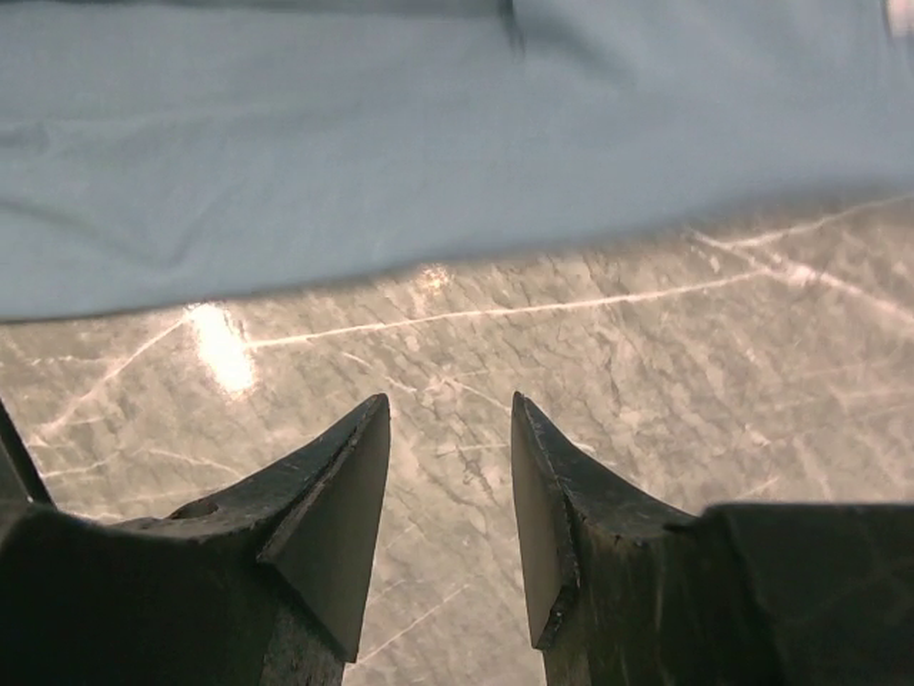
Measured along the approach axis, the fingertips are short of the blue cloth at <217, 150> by 8in.
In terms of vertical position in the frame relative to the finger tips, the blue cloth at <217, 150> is further up.
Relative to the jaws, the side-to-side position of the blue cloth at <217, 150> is 5in to the left.
